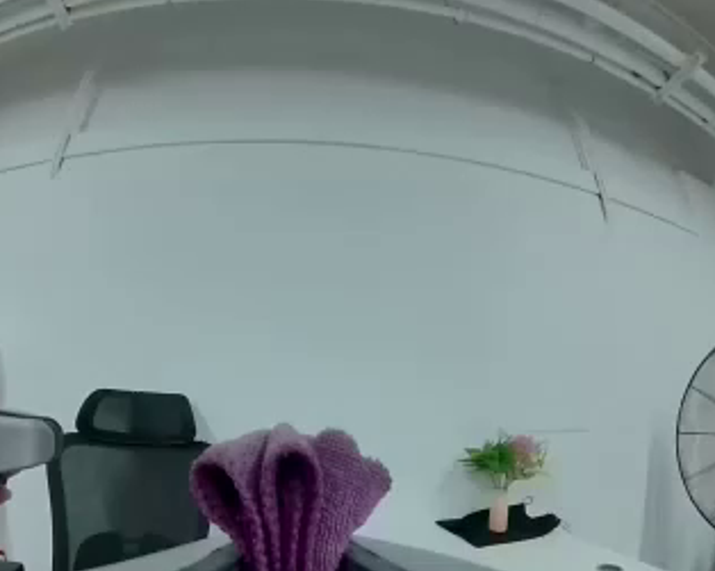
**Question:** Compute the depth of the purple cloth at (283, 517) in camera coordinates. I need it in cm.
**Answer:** 8.0 centimetres

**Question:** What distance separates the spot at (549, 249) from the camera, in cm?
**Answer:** 146.0 centimetres

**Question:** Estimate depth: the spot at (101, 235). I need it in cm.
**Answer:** 114.6 centimetres

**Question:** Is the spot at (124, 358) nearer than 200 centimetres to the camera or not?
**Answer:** yes

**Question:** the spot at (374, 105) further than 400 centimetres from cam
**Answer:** no

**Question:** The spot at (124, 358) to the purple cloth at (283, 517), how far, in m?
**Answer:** 1.212 metres

